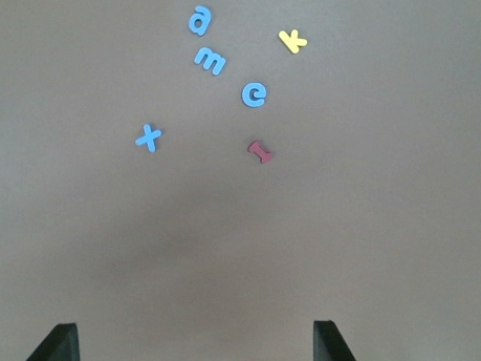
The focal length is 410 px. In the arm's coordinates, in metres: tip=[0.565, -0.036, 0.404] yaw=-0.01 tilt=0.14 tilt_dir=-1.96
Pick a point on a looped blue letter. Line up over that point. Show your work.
Looped blue letter: at (255, 92)
Where the gripper would land: (227, 153)
Offset right in the picture ~ 0.037 m
Offset up in the picture ~ 0.080 m
Picture right, in the arm's axes = (cos(yaw), sin(yaw)) = (cos(-0.01), sin(-0.01)) = (1.000, -0.010)
Picture up, in the arm's axes = (-sin(yaw), cos(yaw)) = (0.010, 1.000)
Move = offset right * picture right + offset up * picture up = 0.037 * (1.000, -0.010) + 0.080 * (0.010, 1.000) = (0.038, 0.080) m
New position = tip + move = (0.565, -0.036) + (0.038, 0.080) = (0.603, 0.044) m
Distance to move = sqrt(0.038**2 + 0.080**2) = 0.089 m
Lined up to begin with (within 0.02 m)? 0.089 >= 0.02, so no
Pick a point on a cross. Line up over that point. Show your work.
Cross: at (150, 136)
Where the gripper would land: (227, 153)
Offset right in the picture ~ -0.104 m
Offset up in the picture ~ 0.024 m
Picture right, in the arm's axes = (cos(yaw), sin(yaw)) = (cos(-0.01), sin(-0.01)) = (1.000, -0.010)
Picture up, in the arm's axes = (-sin(yaw), cos(yaw)) = (0.010, 1.000)
Move = offset right * picture right + offset up * picture up = -0.104 * (1.000, -0.010) + 0.024 * (0.010, 1.000) = (-0.104, 0.025) m
New position = tip + move = (0.565, -0.036) + (-0.104, 0.025) = (0.461, -0.011) m
Distance to move = sqrt((-0.104)**2 + 0.025**2) = 0.107 m
Lined up to begin with (within 0.02 m)? 0.107 >= 0.02, so no
